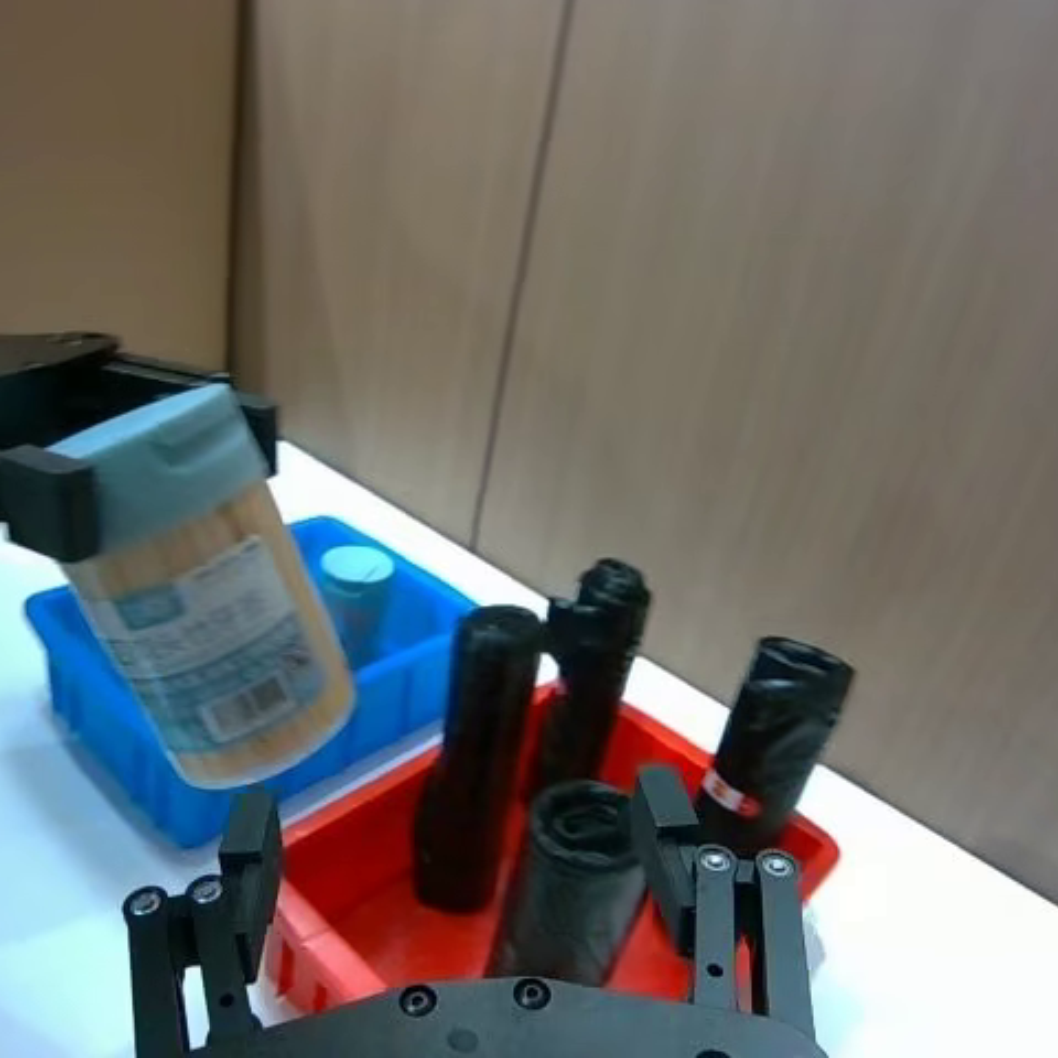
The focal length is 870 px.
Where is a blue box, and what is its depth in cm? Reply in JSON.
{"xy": [404, 684], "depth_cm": 52.5}
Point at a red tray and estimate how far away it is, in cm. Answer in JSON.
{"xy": [360, 882], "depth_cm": 42.9}
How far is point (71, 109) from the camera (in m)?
0.76
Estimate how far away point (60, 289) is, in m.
0.82
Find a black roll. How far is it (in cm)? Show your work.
Location: (576, 893)
Edges: (516, 872), (640, 904)
Span in pixels = √((640 − 516)² + (904 − 872)²) = 128 px
Physical span ≈ 4.1 cm
Depth = focal length × physical span ÷ span in pixels = 870 × 4.1 ÷ 128 = 27.9 cm
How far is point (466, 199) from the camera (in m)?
0.71
